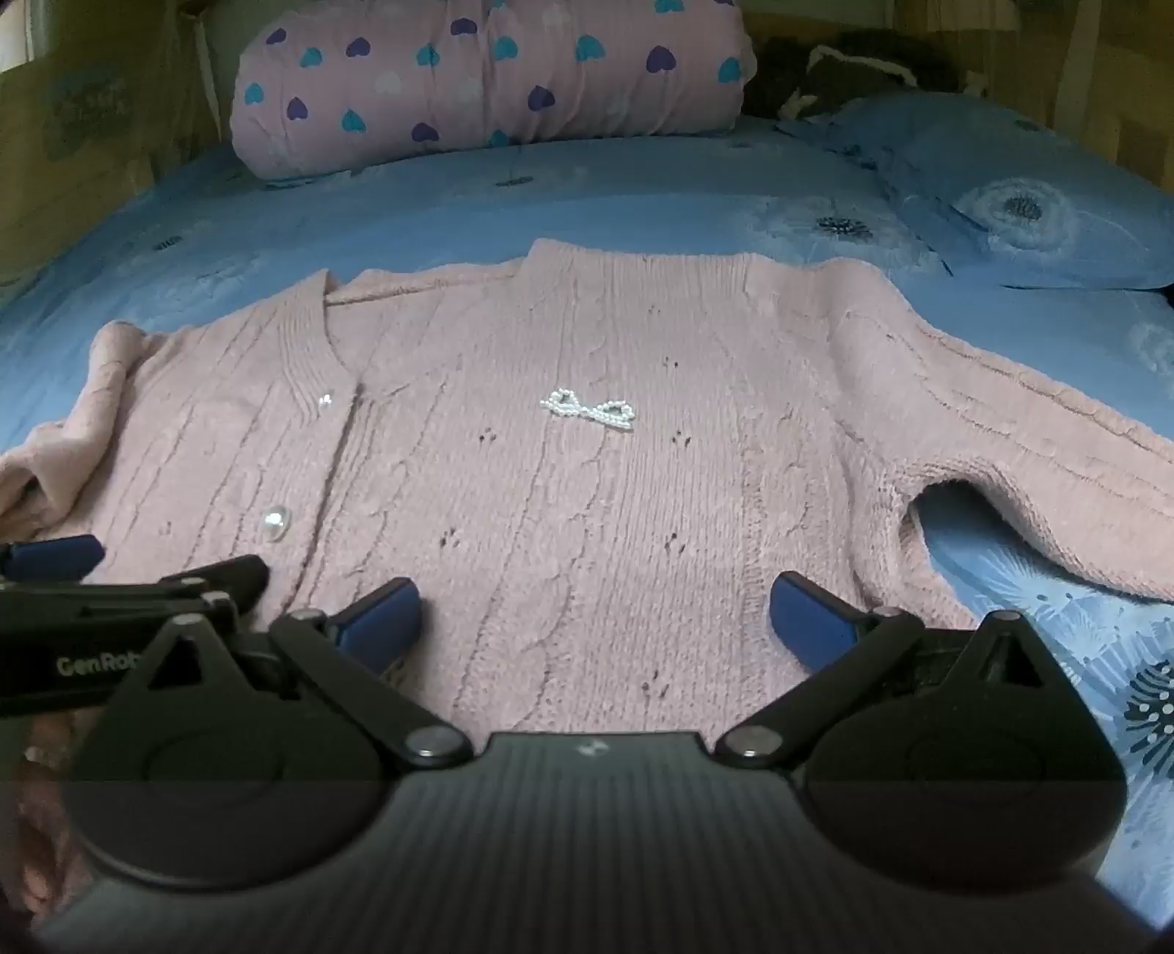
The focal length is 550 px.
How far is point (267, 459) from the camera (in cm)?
20.1
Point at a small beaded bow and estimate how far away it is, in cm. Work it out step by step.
Location: (588, 410)
Edges: (545, 398), (634, 419)
Size in pixels = √((634 - 545)² + (419 - 398)²) = 91 px
Physical size ≈ 3.8 cm
Depth = focal length × physical size / size in pixels = 550 × 3.8 / 91 = 23.0 cm
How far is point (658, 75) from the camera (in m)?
0.62
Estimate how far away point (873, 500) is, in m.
0.15
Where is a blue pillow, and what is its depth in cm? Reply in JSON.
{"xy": [1028, 197], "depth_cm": 31.4}
